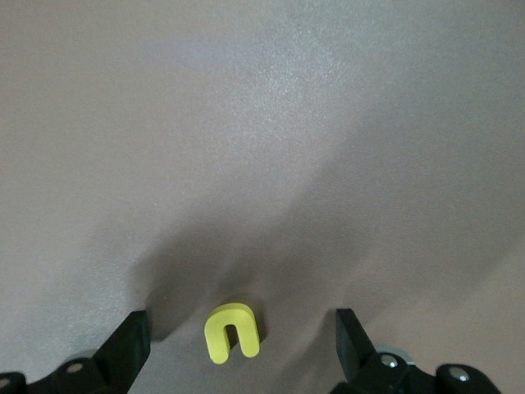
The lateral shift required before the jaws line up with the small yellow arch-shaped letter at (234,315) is 0.1 inches left.
